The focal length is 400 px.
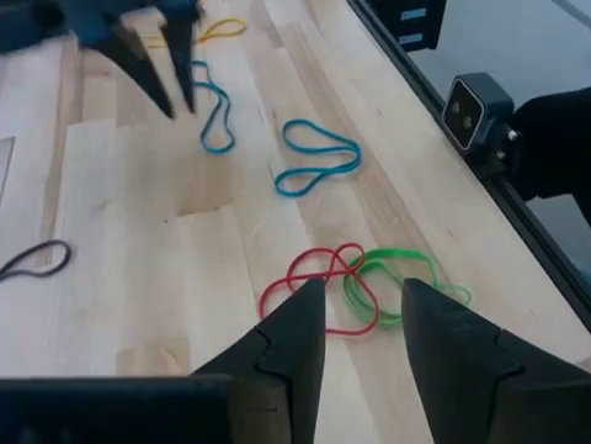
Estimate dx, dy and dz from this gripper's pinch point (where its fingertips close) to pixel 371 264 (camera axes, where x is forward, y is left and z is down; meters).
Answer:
(0.154, -0.031, 0.008)

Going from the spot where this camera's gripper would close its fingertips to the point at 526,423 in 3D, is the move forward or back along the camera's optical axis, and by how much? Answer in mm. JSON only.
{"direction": "back", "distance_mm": 59}

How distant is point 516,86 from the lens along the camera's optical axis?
160.6 cm

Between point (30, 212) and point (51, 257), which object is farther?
point (30, 212)

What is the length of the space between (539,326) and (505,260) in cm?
4.7

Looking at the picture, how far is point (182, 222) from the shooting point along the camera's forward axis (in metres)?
0.30

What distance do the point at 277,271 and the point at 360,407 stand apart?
0.324 feet

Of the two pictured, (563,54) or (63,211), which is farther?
(563,54)

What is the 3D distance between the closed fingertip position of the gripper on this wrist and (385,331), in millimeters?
140

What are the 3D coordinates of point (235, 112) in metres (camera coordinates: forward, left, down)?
(0.373, 0.054, -0.100)

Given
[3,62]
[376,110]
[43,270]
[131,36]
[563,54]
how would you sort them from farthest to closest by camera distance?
[563,54] → [3,62] → [376,110] → [131,36] → [43,270]

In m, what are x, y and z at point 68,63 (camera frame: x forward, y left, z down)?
(0.446, 0.242, -0.169)

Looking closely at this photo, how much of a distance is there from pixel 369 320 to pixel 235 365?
191 millimetres

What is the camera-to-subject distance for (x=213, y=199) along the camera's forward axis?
31.2 cm

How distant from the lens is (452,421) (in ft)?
0.23

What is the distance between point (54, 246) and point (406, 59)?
354mm

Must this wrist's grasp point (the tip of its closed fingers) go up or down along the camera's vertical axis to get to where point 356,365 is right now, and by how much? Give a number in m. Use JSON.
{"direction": "down", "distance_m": 0.062}

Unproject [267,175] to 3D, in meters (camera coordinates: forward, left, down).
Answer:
(0.322, 0.021, -0.037)

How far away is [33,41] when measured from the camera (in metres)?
0.28

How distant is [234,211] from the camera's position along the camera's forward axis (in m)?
0.30

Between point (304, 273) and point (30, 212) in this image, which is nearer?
point (304, 273)

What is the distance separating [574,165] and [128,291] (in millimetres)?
344

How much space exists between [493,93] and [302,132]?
0.15 metres

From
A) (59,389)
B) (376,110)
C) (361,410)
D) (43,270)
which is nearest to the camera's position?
(59,389)

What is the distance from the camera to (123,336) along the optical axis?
25.2 cm

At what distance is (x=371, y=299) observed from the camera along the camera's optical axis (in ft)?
0.81

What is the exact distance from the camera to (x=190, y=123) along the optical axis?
1.212 feet
